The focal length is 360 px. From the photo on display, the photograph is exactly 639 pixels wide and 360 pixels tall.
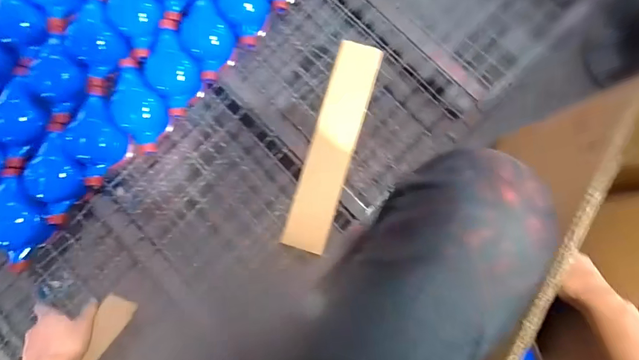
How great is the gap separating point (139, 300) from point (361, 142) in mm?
498

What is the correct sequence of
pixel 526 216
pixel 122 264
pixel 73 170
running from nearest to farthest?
pixel 526 216
pixel 73 170
pixel 122 264

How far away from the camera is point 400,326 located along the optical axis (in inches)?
10.78

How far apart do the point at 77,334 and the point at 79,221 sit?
0.752 ft

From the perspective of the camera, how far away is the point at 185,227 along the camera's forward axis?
0.635 m

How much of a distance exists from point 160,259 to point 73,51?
369 mm

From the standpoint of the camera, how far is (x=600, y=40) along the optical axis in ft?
2.498

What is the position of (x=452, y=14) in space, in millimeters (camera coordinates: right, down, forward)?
(255, -319, 694)

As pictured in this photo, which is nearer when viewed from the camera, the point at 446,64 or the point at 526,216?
the point at 526,216

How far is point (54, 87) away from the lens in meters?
0.586

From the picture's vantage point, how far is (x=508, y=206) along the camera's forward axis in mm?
249

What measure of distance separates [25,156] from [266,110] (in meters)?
0.391

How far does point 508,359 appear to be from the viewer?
1.038 ft

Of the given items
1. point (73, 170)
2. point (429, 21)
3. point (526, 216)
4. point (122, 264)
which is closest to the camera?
point (526, 216)

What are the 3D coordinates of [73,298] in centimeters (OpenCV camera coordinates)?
(-42.2, 20.3, 62.1)

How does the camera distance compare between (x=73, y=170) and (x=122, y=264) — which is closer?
(x=73, y=170)

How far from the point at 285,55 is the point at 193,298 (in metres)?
0.460

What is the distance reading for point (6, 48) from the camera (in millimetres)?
581

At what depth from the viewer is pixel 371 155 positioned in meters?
0.720

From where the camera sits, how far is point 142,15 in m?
0.593

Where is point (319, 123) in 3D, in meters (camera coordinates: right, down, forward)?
(-0.001, -0.098, 0.625)

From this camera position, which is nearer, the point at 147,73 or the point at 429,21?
the point at 147,73

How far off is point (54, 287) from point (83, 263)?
60 millimetres
